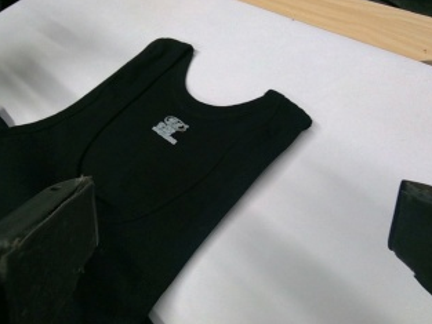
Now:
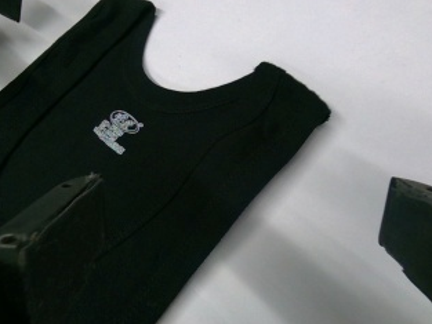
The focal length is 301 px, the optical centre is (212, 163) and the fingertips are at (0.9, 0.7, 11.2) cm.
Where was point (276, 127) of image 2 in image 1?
[277, 130]
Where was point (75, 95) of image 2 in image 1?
[137, 105]
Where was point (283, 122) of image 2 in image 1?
[282, 126]
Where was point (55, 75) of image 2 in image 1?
[122, 91]
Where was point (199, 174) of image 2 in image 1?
[226, 160]
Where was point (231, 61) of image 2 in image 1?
[248, 86]
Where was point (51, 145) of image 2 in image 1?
[122, 137]
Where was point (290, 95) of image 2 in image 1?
[287, 111]
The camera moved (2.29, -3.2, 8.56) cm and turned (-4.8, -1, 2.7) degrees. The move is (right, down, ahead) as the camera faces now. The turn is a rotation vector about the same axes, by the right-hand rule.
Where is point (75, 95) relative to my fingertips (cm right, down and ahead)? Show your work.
Match in image 1: (137, 105)
Lens distortion: small
Without the rotation = (137, 105) rotated by (4.8, 1, -2.7) degrees = (138, 82)
Disparity in x = 138 - 75 = 63 px
Pixels from centre = 138 - 212 = -74 px
Depth = (focal length × move right - pixels from centre × move ahead) / disparity = (301 × 2.29 - (-74) × 8.56) / 63 = (689.29 - (-633.44)) / 63 = 1322.73 / 63 = 21.0 cm
Right of the camera = (x - centre x) × depth / focal length = (75 - 212) × 21.0 / 301 = -9.6 cm
Down from the camera = (y - centre y) × depth / focal length = (95 - 163) × 21.0 / 301 = -4.7 cm
From the fingertips = (right, down, depth) - fingertips = (-9.6, -4.7, 21.0) - (0.9, 0.7, 11.2) = (-10.5, -5.4, 9.8) cm
Between the fingers? no
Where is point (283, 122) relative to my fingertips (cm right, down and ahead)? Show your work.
Match in image 1: (282, 126)
Lens distortion: small
Without the rotation = (282, 126) rotated by (4.8, 1, -2.7) degrees = (286, 96)
Disparity in y = 96 - 122 = -26 px
Pixels from centre = 96 - 163 = -67 px
Depth = (focal length × move down - pixels from centre × move ahead) / disparity = (301 × (-3.2) - (-67) × 8.56) / (-26) = (-963.2 - (-573.52)) / (-26) = -389.68 / (-26) = 15.0 cm
Right of the camera = (x - centre x) × depth / focal length = (283 - 212) × 15.0 / 301 = 3.5 cm
Down from the camera = (y - centre y) × depth / focal length = (122 - 163) × 15.0 / 301 = -2.0 cm
From the fingertips = (right, down, depth) - fingertips = (3.5, -2.0, 15.0) - (0.9, 0.7, 11.2) = (2.6, -2.7, 3.8) cm
Between the fingers? no
